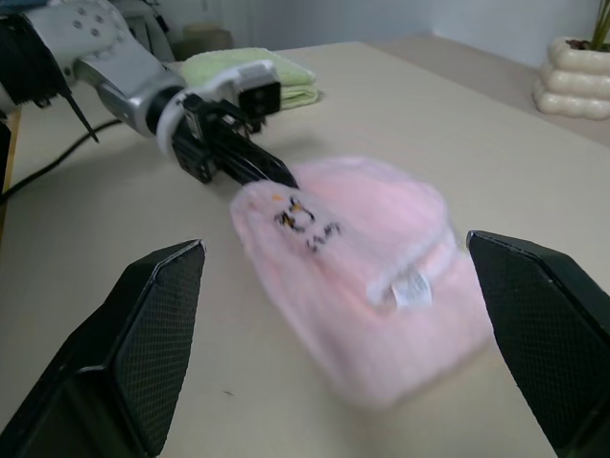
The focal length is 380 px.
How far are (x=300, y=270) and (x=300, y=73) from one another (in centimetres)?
32.9

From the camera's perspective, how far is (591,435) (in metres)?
0.061

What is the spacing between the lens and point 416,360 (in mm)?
208

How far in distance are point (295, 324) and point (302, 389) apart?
0.133 ft

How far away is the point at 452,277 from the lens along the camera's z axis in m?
0.256

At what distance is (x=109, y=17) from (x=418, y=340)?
12.88 inches

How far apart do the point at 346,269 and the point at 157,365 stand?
0.174 m

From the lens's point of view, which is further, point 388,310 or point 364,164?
point 364,164

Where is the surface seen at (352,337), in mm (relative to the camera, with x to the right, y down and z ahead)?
(27, 62, 219)

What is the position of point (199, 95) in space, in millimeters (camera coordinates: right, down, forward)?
(-83, -105, 298)

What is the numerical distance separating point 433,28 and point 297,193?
0.734 m

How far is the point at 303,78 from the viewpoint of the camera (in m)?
0.487

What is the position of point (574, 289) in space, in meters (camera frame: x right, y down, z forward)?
(0.047, 0.011, 0.066)

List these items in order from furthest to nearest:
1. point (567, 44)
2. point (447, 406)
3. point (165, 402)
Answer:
point (567, 44) → point (447, 406) → point (165, 402)

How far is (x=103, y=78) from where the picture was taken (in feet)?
0.965

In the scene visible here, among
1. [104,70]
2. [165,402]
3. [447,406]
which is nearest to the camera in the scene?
[165,402]

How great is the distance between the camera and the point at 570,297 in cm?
6.6

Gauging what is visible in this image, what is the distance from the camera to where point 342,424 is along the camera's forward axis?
186 millimetres

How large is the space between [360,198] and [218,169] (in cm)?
12.0

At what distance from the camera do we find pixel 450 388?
0.199 m

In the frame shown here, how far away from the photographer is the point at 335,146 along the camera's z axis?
41.1 cm

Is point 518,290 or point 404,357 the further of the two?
point 404,357

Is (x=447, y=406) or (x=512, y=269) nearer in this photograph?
(x=512, y=269)
